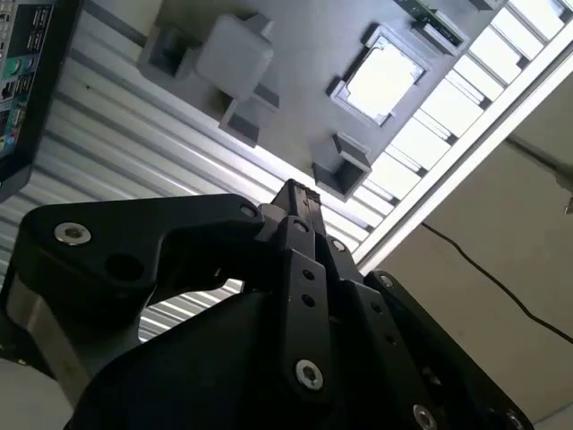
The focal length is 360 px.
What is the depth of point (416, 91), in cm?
29.8
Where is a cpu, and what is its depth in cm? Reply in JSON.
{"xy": [382, 81], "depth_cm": 28.1}
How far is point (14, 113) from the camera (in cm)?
27.6
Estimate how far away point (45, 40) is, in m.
0.26
